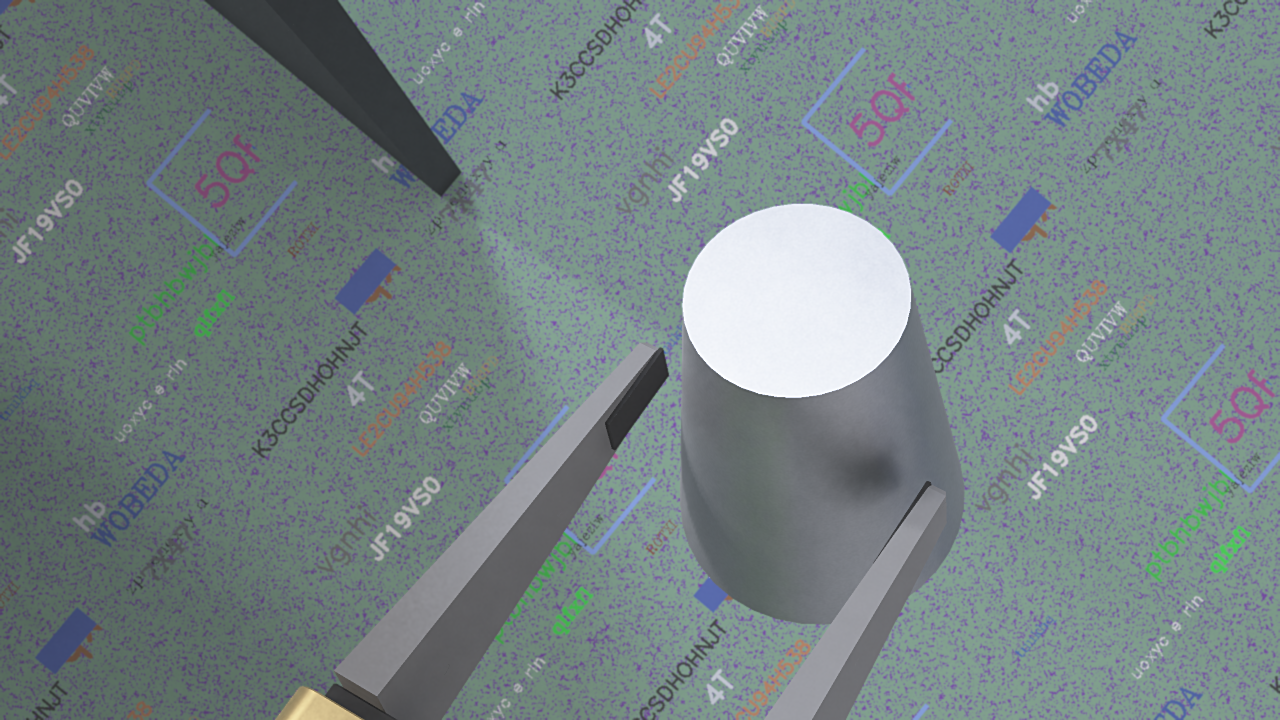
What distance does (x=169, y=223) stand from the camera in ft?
4.894

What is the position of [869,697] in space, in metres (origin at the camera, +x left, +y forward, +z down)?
(-0.140, 1.484, 0.206)

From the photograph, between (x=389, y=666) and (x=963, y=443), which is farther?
(x=963, y=443)

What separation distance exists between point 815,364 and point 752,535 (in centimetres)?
6.5

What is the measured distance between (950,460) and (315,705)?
0.170m

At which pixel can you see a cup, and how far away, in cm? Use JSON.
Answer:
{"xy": [806, 411], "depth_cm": 54.4}

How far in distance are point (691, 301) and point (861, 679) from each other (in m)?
0.097

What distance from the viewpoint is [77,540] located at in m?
1.487

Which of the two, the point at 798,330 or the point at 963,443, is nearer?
the point at 798,330

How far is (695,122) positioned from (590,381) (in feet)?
0.564

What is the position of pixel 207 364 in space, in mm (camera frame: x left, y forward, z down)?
(265, 1490, 3)

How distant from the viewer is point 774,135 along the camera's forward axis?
4.898 ft

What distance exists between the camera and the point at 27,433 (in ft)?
4.884

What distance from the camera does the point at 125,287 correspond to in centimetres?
149.1

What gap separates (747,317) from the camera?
0.552 meters

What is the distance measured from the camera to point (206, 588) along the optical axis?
1486 mm

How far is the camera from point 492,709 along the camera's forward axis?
4.870 feet

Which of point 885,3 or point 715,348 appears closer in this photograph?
point 715,348
